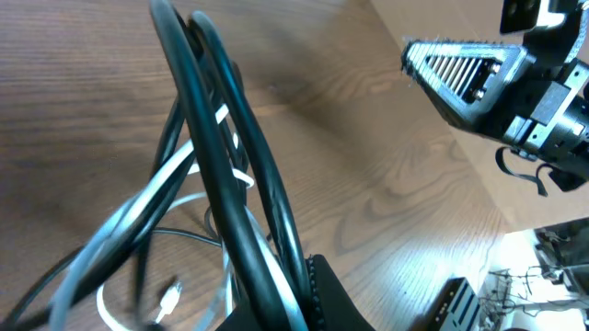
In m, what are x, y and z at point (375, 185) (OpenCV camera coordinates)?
(0.136, 0.033, 0.519)

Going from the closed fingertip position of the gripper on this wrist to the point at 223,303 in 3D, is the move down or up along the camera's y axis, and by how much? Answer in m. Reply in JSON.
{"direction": "down", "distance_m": 0.104}

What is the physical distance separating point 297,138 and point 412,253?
0.276 metres

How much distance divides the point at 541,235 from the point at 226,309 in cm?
347.8

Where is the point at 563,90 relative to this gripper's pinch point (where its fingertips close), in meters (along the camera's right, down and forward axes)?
(0.179, -0.084, 0.101)

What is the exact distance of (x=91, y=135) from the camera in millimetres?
289

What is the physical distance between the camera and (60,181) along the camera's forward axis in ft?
0.851

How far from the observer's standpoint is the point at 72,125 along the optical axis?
28.2 cm

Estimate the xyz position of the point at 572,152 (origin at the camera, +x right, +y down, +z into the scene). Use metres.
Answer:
(0.221, -0.011, 0.237)

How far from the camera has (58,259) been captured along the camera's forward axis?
0.238 metres

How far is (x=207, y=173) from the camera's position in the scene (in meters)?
0.066

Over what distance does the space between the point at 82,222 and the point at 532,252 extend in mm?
3500

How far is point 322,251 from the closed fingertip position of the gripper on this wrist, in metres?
0.311

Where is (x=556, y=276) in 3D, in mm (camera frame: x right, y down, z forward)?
(2176, 924, 2479)

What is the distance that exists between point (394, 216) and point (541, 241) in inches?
123.88

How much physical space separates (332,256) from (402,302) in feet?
0.468

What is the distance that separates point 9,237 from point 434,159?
0.717m

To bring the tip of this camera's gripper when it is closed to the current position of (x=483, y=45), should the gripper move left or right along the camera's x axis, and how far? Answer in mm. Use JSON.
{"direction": "right", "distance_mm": 138}

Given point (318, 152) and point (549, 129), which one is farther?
point (318, 152)

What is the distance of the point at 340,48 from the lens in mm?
643

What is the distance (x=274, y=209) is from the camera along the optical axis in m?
0.079

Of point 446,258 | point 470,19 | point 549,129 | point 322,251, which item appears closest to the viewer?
point 549,129

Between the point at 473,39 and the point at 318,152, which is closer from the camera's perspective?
the point at 318,152

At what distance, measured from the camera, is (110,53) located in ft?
1.096

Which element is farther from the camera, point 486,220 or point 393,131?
point 486,220

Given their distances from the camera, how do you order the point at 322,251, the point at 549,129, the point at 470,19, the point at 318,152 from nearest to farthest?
the point at 549,129 < the point at 322,251 < the point at 318,152 < the point at 470,19

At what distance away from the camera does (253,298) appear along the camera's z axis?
2.40 inches
